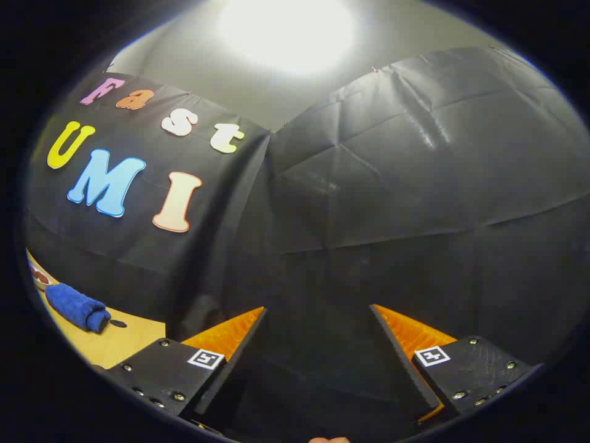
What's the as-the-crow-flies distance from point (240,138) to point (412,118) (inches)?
38.9 inches

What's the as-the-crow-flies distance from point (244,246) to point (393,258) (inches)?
27.4 inches

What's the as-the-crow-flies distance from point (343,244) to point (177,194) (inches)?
30.7 inches

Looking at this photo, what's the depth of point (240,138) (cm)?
109.6 centimetres

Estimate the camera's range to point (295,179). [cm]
73.6 centimetres

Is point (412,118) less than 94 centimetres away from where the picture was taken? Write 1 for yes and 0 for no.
1

